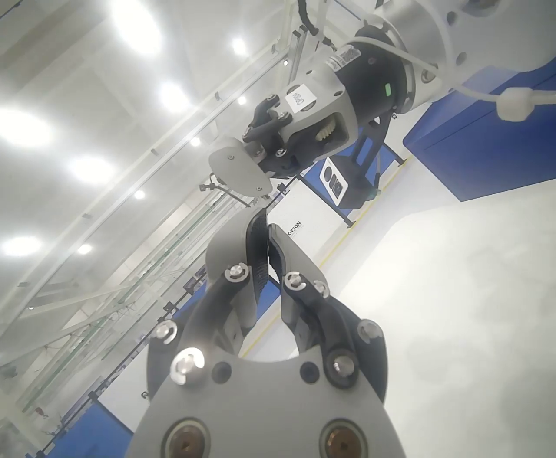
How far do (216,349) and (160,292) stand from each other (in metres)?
6.736

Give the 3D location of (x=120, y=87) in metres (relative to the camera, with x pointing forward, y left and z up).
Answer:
(3.379, 2.567, 2.426)

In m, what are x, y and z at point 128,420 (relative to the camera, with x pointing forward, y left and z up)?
(2.707, 2.017, -2.734)

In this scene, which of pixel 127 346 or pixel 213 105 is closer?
pixel 213 105

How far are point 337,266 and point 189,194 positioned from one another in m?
4.479

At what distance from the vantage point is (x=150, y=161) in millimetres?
4323

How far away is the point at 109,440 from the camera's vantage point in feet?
8.661

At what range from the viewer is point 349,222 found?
3299mm

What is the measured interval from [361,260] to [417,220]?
6.064 feet

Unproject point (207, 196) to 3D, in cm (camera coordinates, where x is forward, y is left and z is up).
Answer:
(591.2, 178.5, 91.8)

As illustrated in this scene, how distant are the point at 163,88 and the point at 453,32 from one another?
16.151 feet

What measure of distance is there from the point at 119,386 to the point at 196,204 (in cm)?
426.1

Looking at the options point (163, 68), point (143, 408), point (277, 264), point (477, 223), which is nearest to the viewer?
point (277, 264)

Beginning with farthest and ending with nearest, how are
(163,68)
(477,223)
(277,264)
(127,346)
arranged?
(127,346), (163,68), (477,223), (277,264)

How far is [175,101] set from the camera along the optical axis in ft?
13.226

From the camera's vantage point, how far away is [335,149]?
0.505 feet

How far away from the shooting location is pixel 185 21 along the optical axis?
338.8 centimetres

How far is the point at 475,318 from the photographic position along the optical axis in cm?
23.4

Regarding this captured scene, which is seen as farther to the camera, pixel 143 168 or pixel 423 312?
pixel 143 168

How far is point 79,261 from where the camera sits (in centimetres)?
475.2

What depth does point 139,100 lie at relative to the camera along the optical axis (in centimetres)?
366.2

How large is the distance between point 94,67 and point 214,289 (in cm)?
481.0

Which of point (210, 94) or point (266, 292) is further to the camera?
point (210, 94)
